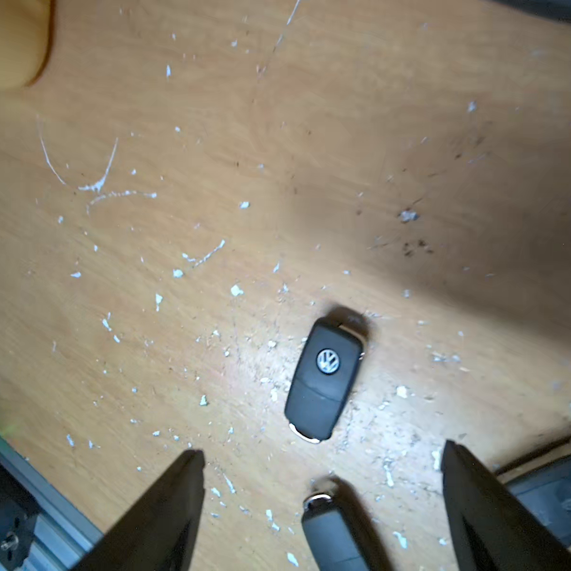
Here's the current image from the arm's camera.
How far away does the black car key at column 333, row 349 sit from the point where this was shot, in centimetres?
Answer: roughly 17.5 cm
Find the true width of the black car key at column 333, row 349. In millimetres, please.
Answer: roughly 32 mm
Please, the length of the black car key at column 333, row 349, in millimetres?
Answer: roughly 70 mm
